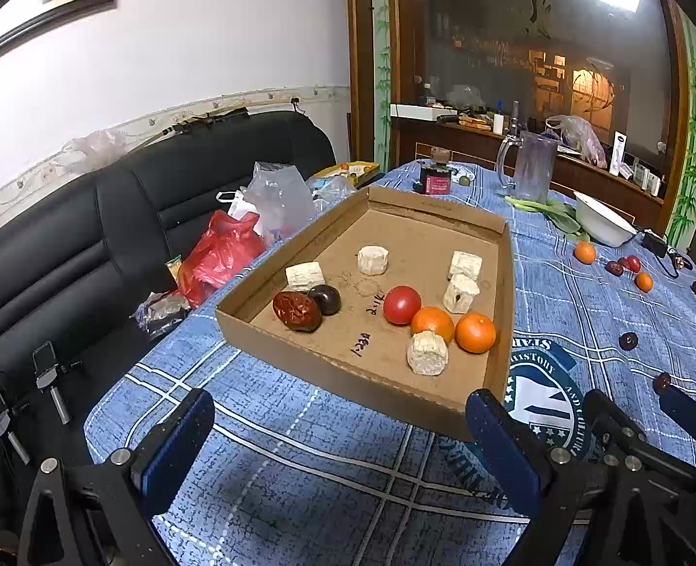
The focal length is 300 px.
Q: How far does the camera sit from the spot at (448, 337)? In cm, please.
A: 21.1
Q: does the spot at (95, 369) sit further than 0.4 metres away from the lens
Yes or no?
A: Yes
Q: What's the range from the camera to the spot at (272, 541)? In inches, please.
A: 4.1
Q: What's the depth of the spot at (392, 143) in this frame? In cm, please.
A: 132.2
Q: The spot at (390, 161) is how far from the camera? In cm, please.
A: 139.1
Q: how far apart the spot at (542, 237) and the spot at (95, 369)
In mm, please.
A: 1056
